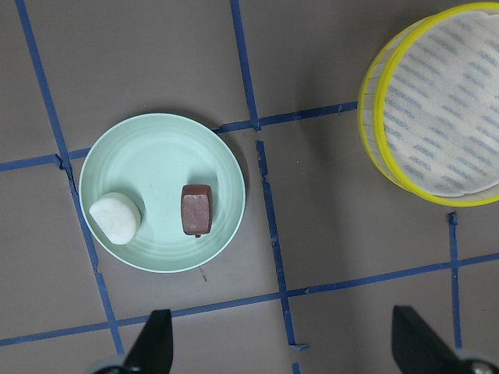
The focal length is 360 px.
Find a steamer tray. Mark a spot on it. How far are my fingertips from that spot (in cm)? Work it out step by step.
Where the fingertips would meet: pixel (279, 318), depth ≈ 16.0 cm
Steamer tray: pixel (437, 117), depth ≈ 41.7 cm
Forward = object depth − fingertip depth = 41.7 − 16.0 = 25.7 cm
Right of the fingertips ≈ 20.2 cm
Down from the fingertips ≈ -14.0 cm
Total distance = √(forward² + right² + down²) = √(25.7² + 20.2² + (-14.0)²) = 35.6 cm
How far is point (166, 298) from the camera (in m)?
0.491
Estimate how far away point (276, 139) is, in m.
0.449
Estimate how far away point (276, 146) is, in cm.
45.1
